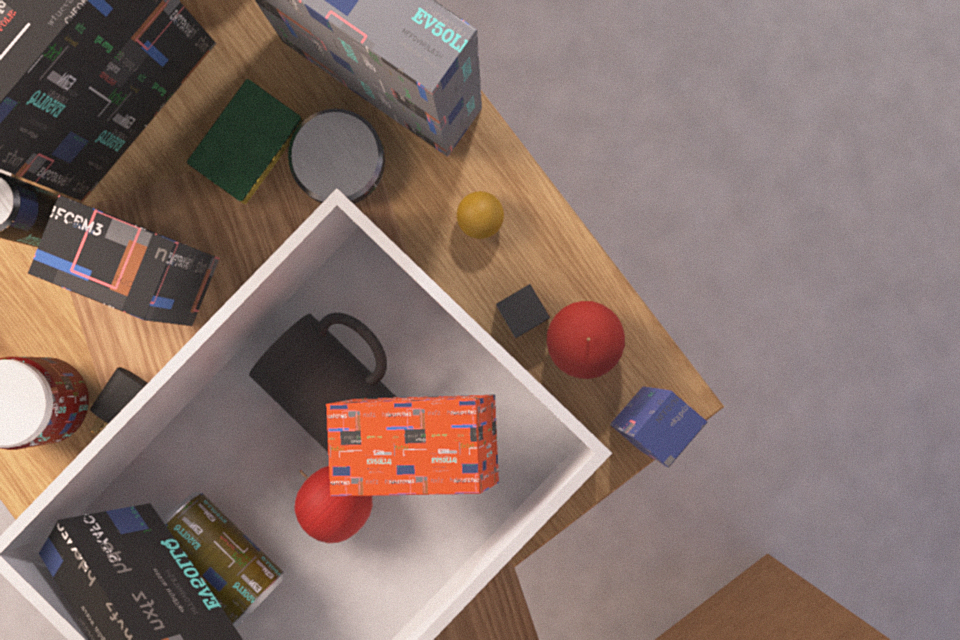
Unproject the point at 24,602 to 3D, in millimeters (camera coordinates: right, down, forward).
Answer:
(-689, 428, 2040)

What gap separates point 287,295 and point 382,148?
15.7cm

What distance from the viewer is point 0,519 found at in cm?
204.5

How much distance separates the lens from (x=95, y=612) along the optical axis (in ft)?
3.446

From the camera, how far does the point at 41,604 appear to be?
105.5 cm

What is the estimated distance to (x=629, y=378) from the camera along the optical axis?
1.225m

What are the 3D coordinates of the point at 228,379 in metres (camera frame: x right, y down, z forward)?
(-0.229, 0.054, 1.227)

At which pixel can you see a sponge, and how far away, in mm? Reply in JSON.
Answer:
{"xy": [245, 141], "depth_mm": 1210}

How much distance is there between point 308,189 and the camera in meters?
1.199

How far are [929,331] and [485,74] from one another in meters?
0.777

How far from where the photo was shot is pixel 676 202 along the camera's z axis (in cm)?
204.7

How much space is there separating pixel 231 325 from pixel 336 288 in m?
0.151

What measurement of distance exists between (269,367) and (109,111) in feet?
0.833

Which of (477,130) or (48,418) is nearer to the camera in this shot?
(48,418)

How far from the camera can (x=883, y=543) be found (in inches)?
79.77

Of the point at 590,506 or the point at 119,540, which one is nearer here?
the point at 119,540

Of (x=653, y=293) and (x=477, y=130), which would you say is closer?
(x=477, y=130)

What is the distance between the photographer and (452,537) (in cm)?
121.9
